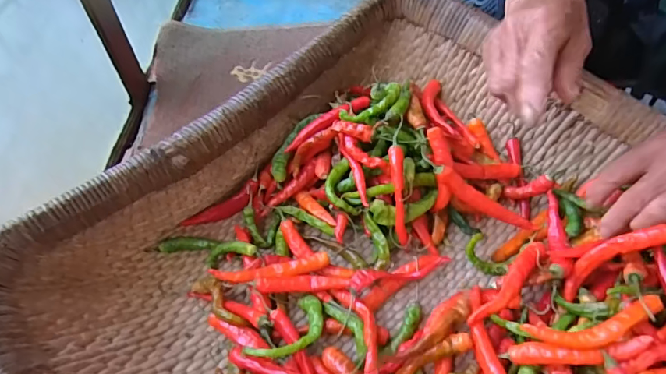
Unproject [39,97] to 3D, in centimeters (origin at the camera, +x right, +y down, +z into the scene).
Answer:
(-50.7, -15.5, 77.6)

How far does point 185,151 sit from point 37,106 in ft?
1.660

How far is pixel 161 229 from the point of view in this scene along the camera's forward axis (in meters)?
0.489

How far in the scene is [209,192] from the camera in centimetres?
49.4

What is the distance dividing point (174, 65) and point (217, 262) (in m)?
0.854

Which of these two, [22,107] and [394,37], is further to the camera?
[22,107]

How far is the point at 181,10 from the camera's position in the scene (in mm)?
1352

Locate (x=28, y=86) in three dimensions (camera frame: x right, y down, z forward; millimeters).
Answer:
(-508, -168, 750)

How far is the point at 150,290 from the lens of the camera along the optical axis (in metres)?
0.459

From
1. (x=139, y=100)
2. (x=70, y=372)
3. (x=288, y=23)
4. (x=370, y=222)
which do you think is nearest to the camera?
(x=70, y=372)

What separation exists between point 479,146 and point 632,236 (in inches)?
7.12

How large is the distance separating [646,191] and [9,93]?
33.31 inches

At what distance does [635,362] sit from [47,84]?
0.918 metres

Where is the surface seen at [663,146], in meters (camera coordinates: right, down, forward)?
(0.275, -0.033, 0.375)

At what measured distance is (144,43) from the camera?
3.800ft

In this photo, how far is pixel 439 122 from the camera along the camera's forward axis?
0.480 metres

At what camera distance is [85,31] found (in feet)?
2.967

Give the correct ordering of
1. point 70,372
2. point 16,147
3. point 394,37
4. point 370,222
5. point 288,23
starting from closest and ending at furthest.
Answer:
point 70,372 → point 370,222 → point 394,37 → point 16,147 → point 288,23

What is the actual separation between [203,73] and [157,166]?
0.796 m

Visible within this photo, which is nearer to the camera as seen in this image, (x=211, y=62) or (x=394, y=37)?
(x=394, y=37)

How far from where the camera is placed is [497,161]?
1.650 feet

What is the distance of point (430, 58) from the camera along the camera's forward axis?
1.801 feet

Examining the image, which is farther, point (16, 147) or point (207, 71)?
point (207, 71)
